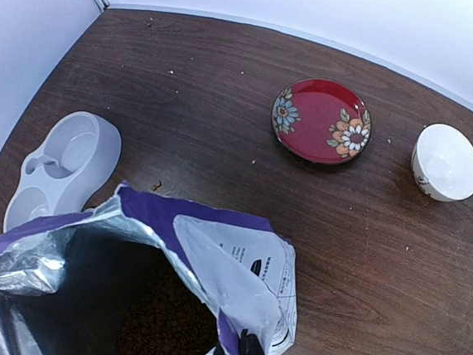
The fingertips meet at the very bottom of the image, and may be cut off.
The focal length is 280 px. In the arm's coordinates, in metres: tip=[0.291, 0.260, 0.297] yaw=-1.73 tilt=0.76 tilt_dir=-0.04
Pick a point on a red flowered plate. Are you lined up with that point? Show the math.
Red flowered plate: at (321, 121)
Going straight down, the gripper lands at: (263, 305)
Gap right in the picture ≈ 0.107 m
Gap up in the picture ≈ 0.269 m
Picture right, in the arm's axes = (cos(yaw), sin(yaw)) = (cos(-1.73), sin(-1.73)) = (-0.159, -0.987)
Picture up, in the arm's axes = (-sin(yaw), cos(yaw)) = (0.987, -0.159)
Move = gap right × picture right + gap up × picture up = 0.107 × (-0.159, -0.987) + 0.269 × (0.987, -0.159) = (0.248, -0.148) m
New position = tip + move = (0.291, 0.260) + (0.248, -0.148) = (0.539, 0.112) m
Distance to move = √(0.248² + (-0.148)²) = 0.289 m
Lined up (within 0.02 m)? 0.289 ≥ 0.02, so no
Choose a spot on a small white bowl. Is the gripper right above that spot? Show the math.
Small white bowl: at (446, 167)
Going straight down, the gripper lands at: (263, 305)
Gap right in the picture ≈ 0.304 m
Gap up in the picture ≈ 0.175 m
Picture right, in the arm's axes = (cos(yaw), sin(yaw)) = (cos(-1.73), sin(-1.73)) = (-0.159, -0.987)
Picture up, in the arm's axes = (-sin(yaw), cos(yaw)) = (0.987, -0.159)
Move = gap right × picture right + gap up × picture up = 0.304 × (-0.159, -0.987) + 0.175 × (0.987, -0.159) = (0.124, -0.328) m
New position = tip + move = (0.291, 0.260) + (0.124, -0.328) = (0.415, -0.068) m
Distance to move = √(0.124² + (-0.328)²) = 0.351 m
Lined up (within 0.02 m)? 0.351 ≥ 0.02, so no
